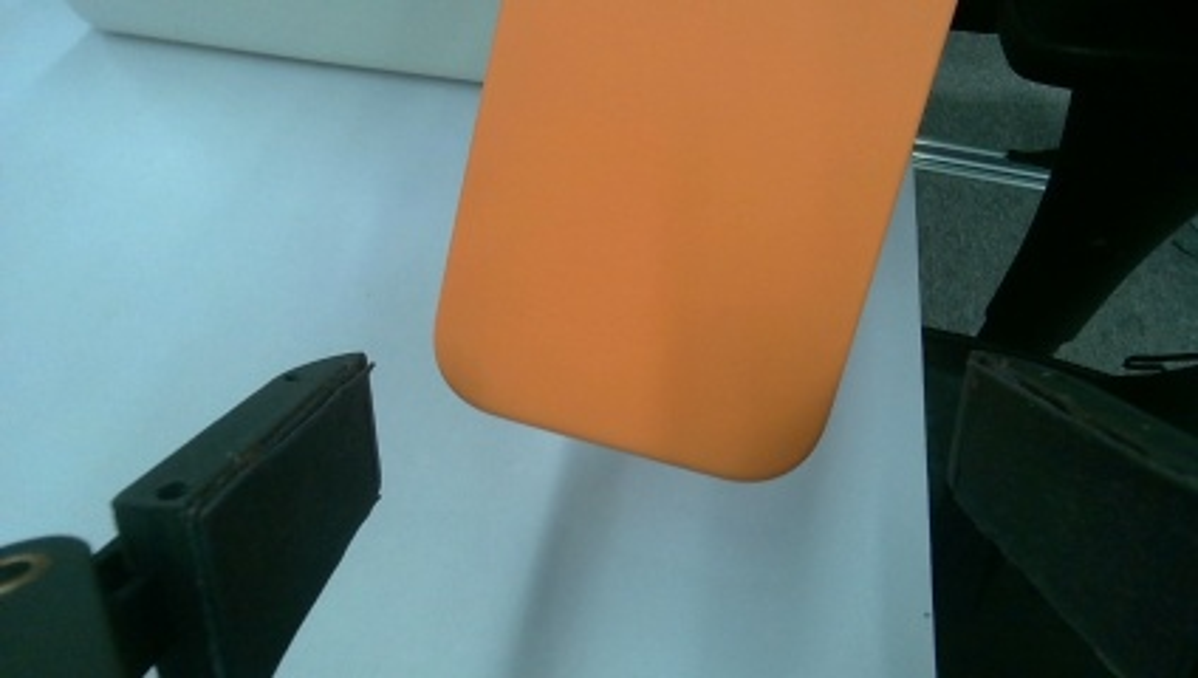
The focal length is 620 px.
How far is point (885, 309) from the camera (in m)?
0.222
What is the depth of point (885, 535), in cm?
18.1
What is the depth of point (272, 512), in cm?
6.1
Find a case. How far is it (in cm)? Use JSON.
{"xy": [690, 224], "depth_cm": 10.6}
